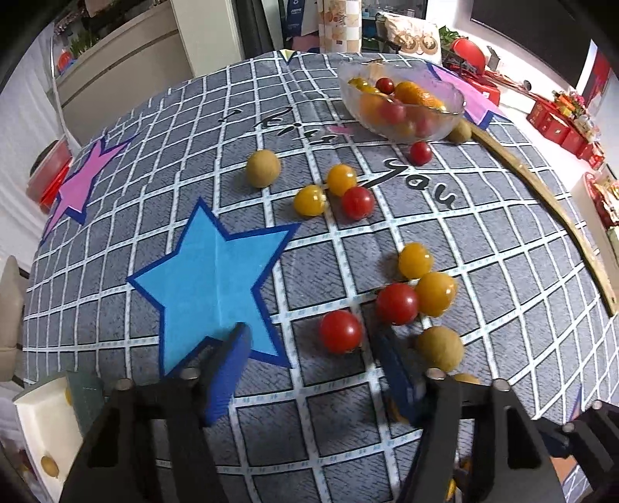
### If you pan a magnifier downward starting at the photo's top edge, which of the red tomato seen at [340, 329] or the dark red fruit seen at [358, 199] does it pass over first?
the dark red fruit

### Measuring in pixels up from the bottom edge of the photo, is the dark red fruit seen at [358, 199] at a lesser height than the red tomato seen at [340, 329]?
no

